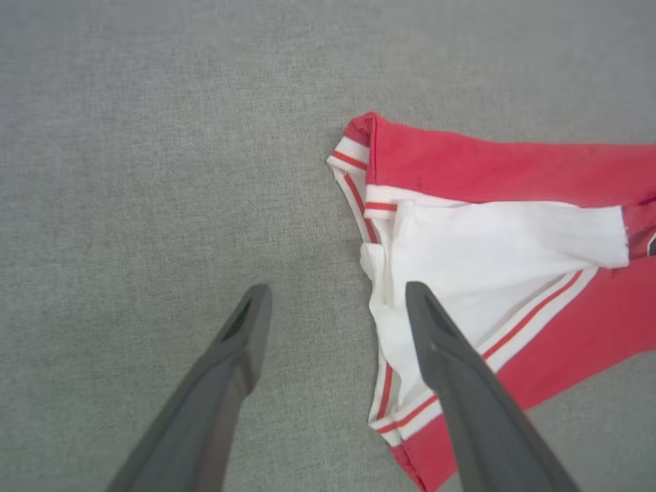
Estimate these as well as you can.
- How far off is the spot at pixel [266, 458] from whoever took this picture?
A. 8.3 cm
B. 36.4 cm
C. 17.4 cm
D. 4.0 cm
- C
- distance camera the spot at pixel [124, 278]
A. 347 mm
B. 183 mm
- B
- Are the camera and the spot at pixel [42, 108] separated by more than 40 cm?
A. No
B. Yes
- A
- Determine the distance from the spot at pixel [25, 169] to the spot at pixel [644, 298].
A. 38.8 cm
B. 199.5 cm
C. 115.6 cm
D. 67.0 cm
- A
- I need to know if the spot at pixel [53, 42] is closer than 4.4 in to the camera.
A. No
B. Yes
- A
